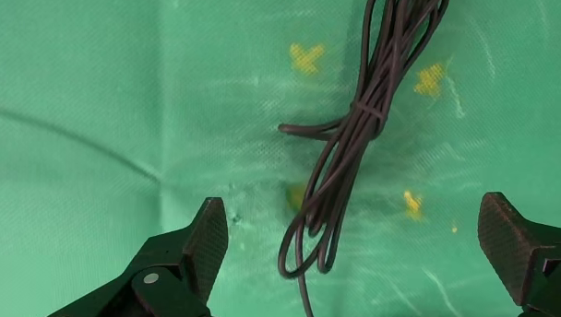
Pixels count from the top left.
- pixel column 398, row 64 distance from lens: 15 cm
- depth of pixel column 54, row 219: 16 cm
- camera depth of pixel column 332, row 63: 15 cm
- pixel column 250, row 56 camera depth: 15 cm
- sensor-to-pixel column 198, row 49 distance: 15 cm
